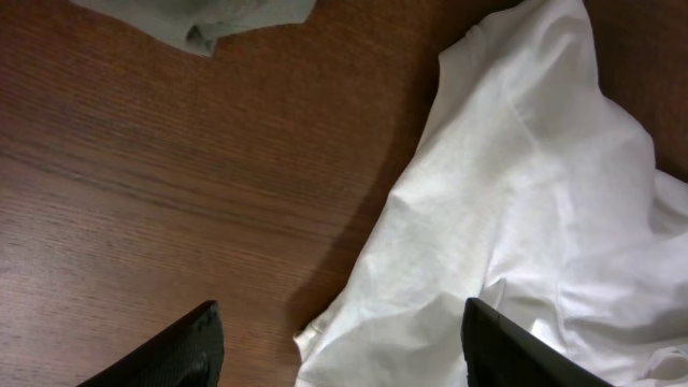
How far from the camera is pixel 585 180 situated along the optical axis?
6.56 inches

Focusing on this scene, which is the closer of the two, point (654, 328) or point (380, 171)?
point (380, 171)

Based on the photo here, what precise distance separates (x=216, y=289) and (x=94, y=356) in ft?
0.264

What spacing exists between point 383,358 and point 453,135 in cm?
13.0

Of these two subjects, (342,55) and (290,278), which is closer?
(342,55)

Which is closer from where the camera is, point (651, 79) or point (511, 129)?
point (511, 129)

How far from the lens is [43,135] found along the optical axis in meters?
0.159

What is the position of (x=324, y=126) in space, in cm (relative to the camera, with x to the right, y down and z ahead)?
(-1.1, -3.4, 17.7)

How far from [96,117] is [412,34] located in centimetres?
15.5

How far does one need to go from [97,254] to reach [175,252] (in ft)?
0.127

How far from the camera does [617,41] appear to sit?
18.6 centimetres

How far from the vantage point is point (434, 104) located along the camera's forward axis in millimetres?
171

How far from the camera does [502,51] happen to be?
0.495ft

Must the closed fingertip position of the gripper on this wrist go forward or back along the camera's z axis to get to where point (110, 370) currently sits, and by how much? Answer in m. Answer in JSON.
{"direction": "back", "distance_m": 0.034}

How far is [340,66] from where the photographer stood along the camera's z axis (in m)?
0.169

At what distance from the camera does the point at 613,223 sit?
6.91 inches

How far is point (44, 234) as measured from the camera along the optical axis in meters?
0.172

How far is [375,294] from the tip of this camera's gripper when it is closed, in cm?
10.3

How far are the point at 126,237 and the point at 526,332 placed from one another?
0.184 m

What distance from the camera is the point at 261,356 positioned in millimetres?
212

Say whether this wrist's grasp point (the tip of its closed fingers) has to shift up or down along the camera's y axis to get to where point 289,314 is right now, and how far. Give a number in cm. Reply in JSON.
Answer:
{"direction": "down", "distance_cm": 3.7}

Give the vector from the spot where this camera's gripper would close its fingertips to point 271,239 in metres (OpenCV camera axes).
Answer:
(-0.039, -0.009, 0.095)

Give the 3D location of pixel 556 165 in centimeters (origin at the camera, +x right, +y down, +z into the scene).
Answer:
(10.0, -1.4, 16.5)

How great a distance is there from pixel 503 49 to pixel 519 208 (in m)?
0.078

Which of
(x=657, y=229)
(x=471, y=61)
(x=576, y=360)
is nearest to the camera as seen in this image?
(x=471, y=61)

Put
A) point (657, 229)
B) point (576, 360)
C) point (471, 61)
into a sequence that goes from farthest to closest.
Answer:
point (576, 360) → point (657, 229) → point (471, 61)

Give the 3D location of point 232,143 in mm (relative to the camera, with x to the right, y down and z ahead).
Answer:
(-56, -25, 173)
